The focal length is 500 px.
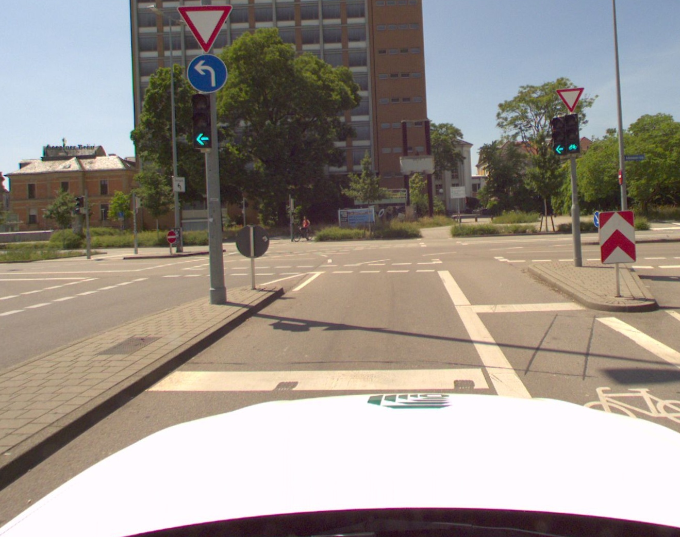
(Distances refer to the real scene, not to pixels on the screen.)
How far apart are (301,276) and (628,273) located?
7.00 meters

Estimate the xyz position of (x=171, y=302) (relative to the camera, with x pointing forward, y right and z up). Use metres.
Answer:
(9.36, -2.89, -0.54)

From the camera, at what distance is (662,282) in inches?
332

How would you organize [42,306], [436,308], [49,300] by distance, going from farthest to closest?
[49,300] → [42,306] → [436,308]

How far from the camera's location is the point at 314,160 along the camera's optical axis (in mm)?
47459

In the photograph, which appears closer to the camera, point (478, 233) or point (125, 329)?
point (125, 329)

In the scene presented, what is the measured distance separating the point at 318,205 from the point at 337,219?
2587 millimetres

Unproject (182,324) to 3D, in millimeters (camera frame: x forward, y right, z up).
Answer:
(6566, -1874, -652)

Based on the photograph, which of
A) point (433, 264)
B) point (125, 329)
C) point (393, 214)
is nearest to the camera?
point (125, 329)

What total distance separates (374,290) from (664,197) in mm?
44115

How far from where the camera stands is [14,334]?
753cm

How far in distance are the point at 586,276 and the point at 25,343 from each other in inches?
338

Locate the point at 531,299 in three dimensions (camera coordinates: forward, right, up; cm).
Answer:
(771, 306, -48)

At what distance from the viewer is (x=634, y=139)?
33389 millimetres

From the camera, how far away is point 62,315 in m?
8.80

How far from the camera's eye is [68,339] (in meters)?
6.77

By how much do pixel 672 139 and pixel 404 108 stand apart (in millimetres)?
39919

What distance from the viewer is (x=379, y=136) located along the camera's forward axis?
2811 inches

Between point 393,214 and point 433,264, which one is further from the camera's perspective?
point 393,214

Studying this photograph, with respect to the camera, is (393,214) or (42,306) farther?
(393,214)

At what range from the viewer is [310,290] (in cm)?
963

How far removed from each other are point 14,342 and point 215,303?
2.41 meters

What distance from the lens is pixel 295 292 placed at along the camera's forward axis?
30.7 feet
